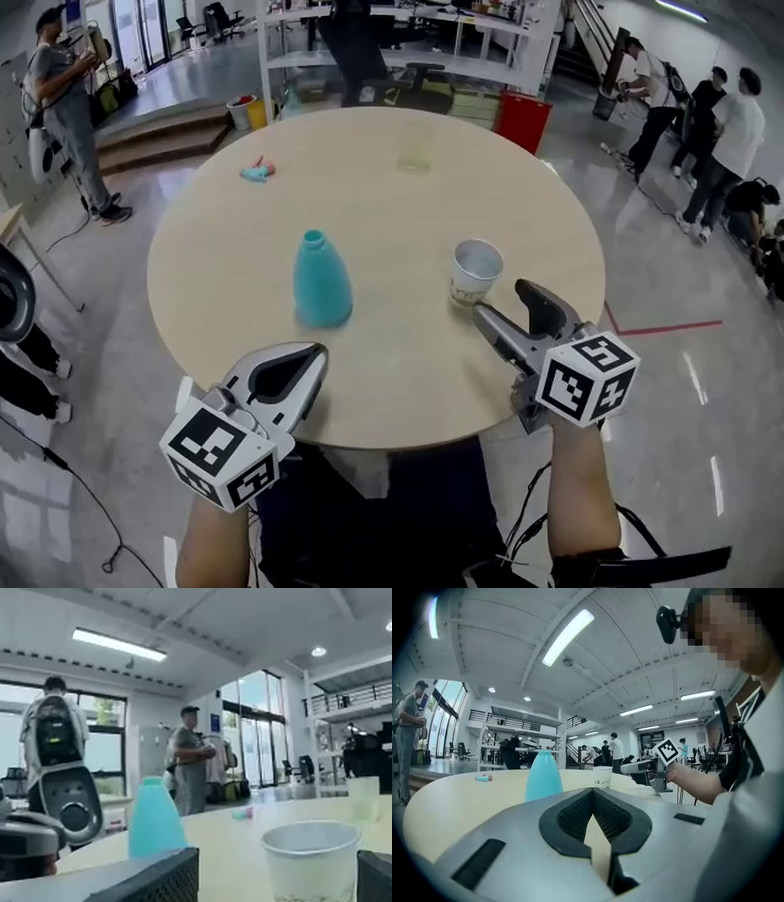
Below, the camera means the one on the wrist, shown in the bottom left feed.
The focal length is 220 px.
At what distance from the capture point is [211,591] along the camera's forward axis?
2244 millimetres

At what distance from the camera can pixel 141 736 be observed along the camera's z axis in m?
3.992

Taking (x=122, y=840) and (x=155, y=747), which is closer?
(x=122, y=840)

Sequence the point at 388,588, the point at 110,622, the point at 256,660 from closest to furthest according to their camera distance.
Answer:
the point at 388,588 < the point at 110,622 < the point at 256,660

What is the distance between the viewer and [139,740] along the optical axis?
3.967 meters

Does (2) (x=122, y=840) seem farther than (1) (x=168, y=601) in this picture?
No

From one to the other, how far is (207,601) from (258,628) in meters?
0.865

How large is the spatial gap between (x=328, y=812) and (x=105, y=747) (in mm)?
4459

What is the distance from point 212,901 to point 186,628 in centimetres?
327.5

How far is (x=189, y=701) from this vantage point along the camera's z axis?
515.4cm

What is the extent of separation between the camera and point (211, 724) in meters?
5.460

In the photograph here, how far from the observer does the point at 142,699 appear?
15.581 ft

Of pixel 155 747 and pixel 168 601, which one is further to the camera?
pixel 155 747

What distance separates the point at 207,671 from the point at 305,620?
7.191ft

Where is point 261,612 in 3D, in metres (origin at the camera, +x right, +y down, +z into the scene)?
(0.735, -1.722, 2.502)

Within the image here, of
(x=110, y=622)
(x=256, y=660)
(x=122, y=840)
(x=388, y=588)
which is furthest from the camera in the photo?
(x=256, y=660)

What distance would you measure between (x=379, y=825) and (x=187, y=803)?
7.465ft

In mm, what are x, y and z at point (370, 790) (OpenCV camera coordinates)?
(373, 103, 374)

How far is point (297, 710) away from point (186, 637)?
380.9 centimetres

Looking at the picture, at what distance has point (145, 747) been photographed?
13.172 feet

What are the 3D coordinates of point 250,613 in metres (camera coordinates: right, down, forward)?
(0.614, -1.710, 2.558)

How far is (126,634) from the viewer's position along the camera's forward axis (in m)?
3.109

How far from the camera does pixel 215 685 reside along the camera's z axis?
14.370 ft
